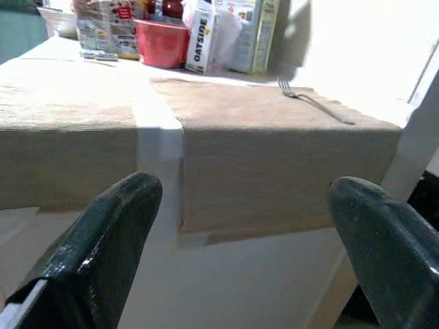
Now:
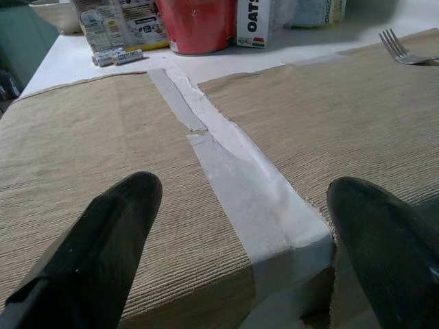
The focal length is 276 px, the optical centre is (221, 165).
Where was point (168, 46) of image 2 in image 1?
[138, 59]
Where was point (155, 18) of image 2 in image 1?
[133, 38]
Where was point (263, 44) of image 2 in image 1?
[202, 71]
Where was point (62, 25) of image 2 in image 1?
[60, 29]
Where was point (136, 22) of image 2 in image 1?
[119, 37]
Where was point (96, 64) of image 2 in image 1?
[81, 56]
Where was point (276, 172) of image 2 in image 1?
[170, 109]
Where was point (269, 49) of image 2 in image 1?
[206, 75]
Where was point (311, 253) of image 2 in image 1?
[170, 137]
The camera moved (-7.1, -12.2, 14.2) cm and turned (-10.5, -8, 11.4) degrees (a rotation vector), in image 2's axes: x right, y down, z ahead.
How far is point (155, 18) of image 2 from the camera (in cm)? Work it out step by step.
In image 1: (133, 38)
Lens distortion: small
Corrected for the turn = (133, 38) rotated by (10.5, 8, -11.4) degrees = (138, -4)
Shift in y = -4 - 18 = -22 px
Pixels from centre = -4 - 165 = -169 px
Depth = (focal length × move down - pixels from centre × move ahead) / shift = (276 × (-12.2) - (-169) × 14.2) / (-22) = (-3367.2 - (-2399.8)) / (-22) = -967.4 / (-22) = 44.0 cm
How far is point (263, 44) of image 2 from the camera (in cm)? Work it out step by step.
In image 1: (202, 71)
Lens distortion: small
Corrected for the turn = (202, 71) rotated by (10.5, 8, -11.4) degrees = (216, 13)
Shift in x = 216 - 263 = -47 px
Pixels from centre = 216 - 221 = -5 px
Depth = (focal length × move right - pixels from centre × move ahead) / shift = (276 × (-7.1) - (-5) × 14.2) / (-47) = (-1959.6 - (-71)) / (-47) = -1888.6 / (-47) = 40.2 cm
